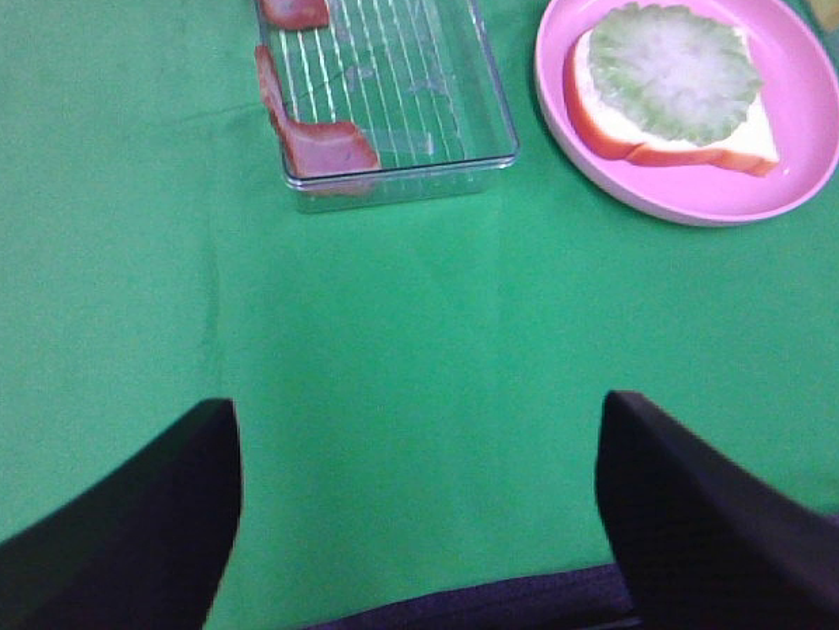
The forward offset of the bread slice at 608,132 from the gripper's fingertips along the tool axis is 33 cm.
